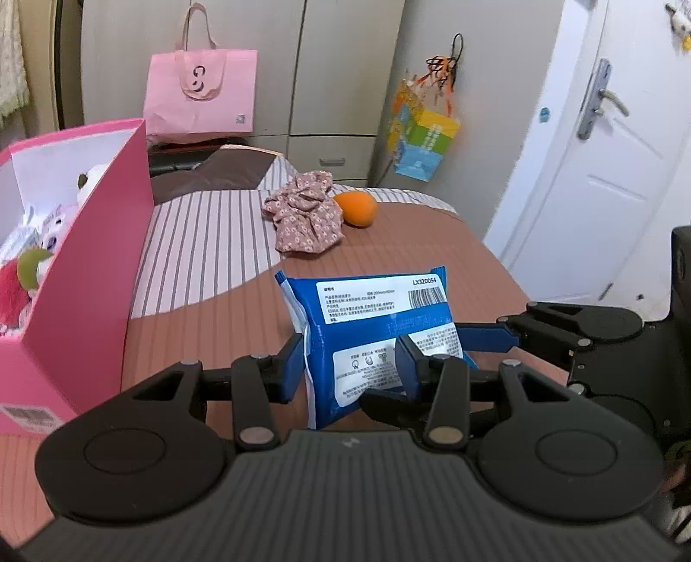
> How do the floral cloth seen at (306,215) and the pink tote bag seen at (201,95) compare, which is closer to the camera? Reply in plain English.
The floral cloth, it seems.
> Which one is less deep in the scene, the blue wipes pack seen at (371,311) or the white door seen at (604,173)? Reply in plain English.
The closer one is the blue wipes pack.
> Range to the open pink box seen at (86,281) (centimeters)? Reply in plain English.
About 14.2 cm.
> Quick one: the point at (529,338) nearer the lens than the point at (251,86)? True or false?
True
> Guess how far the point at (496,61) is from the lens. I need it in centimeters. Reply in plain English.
Close to 59.0 cm.
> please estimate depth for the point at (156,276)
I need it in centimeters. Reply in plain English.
25.3 cm or so.
